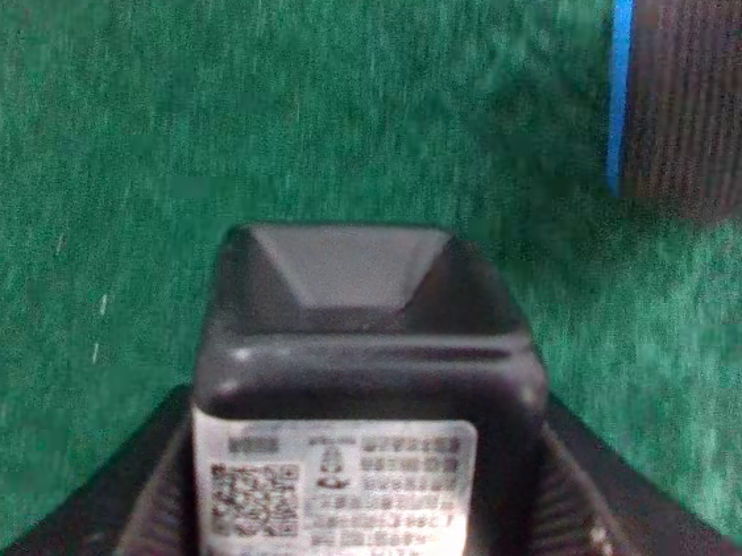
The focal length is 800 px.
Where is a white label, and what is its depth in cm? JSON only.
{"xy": [286, 486], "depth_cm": 9.1}
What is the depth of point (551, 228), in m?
0.260
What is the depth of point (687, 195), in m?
0.232
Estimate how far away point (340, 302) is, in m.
0.097
